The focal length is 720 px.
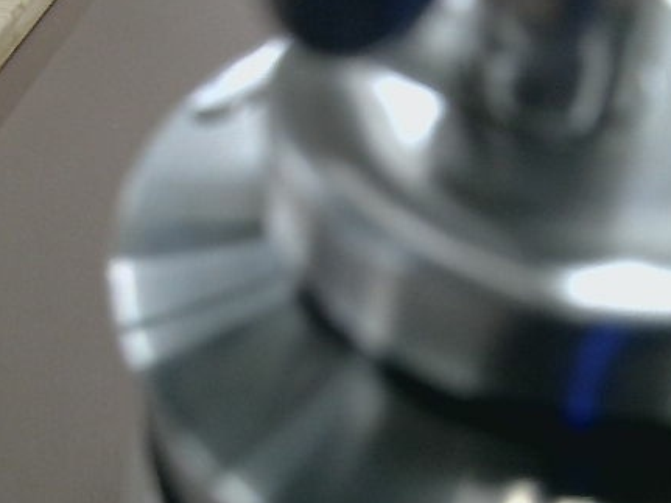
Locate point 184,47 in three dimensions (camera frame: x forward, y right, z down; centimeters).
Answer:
(39.5, -8.1, -10.9)

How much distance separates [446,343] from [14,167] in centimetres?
20.9

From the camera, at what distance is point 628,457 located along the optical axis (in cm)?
18.8

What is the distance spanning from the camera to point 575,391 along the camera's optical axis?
21.4cm

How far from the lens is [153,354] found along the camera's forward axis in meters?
0.21

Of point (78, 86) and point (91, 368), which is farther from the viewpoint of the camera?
point (78, 86)

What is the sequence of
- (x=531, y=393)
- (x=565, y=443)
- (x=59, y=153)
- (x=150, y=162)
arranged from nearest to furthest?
(x=565, y=443) < (x=531, y=393) < (x=150, y=162) < (x=59, y=153)

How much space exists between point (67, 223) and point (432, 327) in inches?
6.29

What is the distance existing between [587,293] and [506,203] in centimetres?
4.1

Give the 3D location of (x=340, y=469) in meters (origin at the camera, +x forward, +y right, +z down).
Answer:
(0.172, 0.001, 0.053)

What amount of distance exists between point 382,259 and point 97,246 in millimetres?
124

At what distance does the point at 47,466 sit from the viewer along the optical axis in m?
0.21

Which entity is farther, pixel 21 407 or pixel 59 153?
pixel 59 153

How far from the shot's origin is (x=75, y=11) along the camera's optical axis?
0.42 meters

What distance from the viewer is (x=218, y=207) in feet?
0.83

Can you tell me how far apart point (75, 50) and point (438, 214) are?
24.8 centimetres

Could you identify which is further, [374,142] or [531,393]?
[374,142]

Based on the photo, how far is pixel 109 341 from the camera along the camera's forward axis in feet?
0.82

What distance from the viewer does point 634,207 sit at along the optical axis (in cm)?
25.8

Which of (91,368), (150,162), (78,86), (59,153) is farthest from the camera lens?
(78,86)

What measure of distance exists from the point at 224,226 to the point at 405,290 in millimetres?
68

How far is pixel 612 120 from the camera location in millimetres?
280

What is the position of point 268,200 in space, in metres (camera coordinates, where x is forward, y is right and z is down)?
(0.243, -0.022, -0.017)
